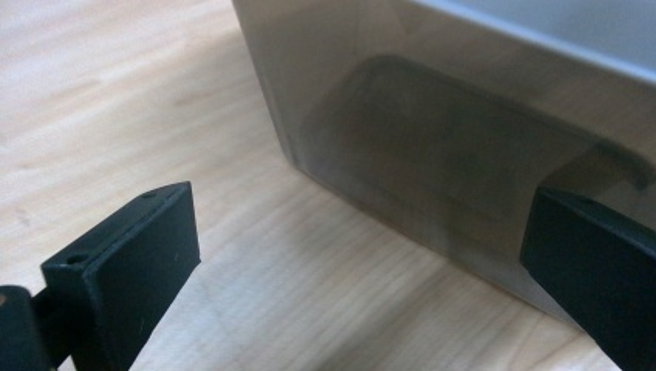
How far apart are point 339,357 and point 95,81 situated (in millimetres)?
237

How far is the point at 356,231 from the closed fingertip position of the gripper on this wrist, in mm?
57

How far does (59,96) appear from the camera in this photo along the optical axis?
0.22 m

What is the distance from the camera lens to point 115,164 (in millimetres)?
191

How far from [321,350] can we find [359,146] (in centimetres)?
8.6

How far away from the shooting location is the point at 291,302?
0.492ft

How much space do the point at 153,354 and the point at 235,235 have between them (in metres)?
0.06

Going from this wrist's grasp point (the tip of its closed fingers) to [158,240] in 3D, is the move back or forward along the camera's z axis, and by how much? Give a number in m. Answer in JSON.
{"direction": "back", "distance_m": 0.041}

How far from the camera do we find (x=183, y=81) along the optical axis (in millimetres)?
230

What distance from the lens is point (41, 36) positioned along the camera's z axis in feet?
0.85

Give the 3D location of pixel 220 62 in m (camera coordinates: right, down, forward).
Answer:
(-0.078, -0.089, 0.241)

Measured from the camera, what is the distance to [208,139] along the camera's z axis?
0.20m

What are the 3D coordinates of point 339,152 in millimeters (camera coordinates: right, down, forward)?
(5, -15, 150)

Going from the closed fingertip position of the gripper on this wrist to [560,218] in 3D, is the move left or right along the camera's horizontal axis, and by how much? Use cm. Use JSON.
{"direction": "right", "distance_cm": 4.3}

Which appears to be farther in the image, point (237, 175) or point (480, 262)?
point (237, 175)

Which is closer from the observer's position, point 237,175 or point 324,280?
point 324,280

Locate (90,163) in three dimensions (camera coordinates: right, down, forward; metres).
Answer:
(-0.137, -0.013, 0.192)

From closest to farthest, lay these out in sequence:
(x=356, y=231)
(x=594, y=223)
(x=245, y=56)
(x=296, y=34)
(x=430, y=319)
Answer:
(x=594, y=223)
(x=296, y=34)
(x=430, y=319)
(x=356, y=231)
(x=245, y=56)

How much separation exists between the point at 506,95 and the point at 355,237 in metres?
0.11

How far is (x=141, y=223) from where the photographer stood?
68 millimetres

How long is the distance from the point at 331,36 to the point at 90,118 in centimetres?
18.6

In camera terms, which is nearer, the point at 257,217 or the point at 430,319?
the point at 430,319

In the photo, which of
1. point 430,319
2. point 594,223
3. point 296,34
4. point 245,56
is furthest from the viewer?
point 245,56

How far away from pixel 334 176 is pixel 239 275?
0.216 feet

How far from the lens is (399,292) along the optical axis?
0.15 m

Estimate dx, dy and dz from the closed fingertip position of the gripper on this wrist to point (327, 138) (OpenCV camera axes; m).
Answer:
(-0.010, -0.028, 0.034)

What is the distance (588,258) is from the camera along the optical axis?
71 mm
